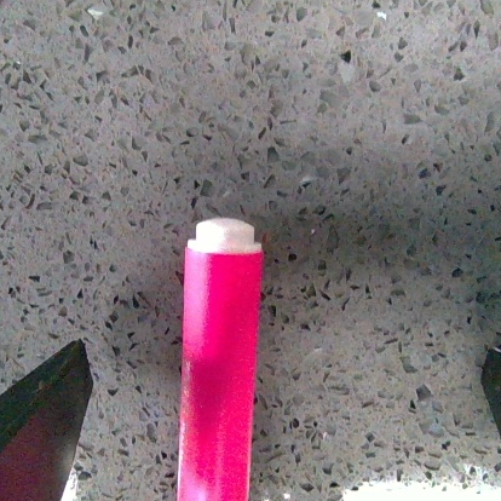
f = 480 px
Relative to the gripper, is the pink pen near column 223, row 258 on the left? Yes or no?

Yes

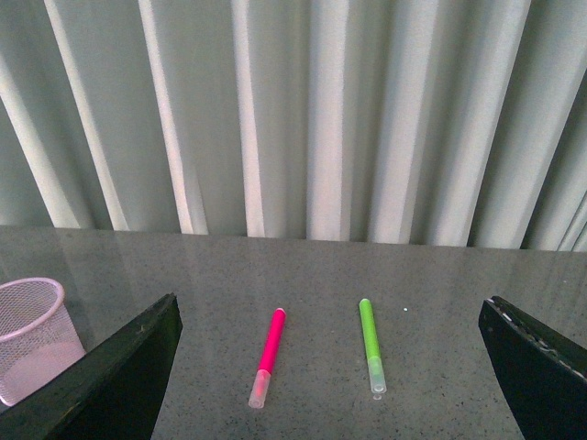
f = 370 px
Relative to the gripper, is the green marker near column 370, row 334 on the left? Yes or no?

No

